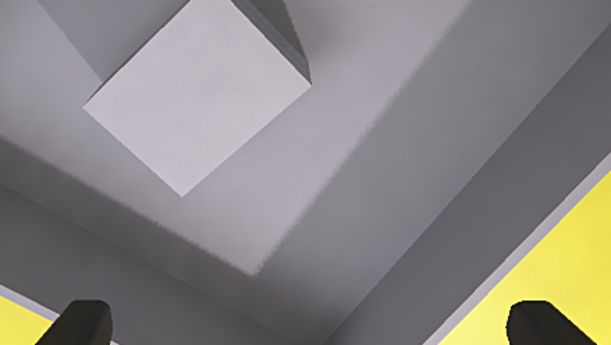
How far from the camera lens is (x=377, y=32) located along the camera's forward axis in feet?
0.834

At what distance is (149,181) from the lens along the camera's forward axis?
283 millimetres

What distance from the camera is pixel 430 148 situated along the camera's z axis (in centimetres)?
28.0

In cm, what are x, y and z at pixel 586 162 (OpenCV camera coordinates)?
(10.2, -0.4, 22.8)

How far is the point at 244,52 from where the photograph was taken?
22.5cm

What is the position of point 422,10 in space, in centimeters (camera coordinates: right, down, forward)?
(4.9, -6.8, 25.1)

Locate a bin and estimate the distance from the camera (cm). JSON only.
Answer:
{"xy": [402, 9], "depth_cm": 25.0}

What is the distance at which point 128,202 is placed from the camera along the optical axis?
0.287 meters

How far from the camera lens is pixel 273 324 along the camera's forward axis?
324mm

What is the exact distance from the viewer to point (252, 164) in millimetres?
281

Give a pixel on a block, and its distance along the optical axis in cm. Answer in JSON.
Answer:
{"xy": [201, 85], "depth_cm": 23.0}

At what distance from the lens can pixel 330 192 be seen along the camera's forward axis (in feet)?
0.947
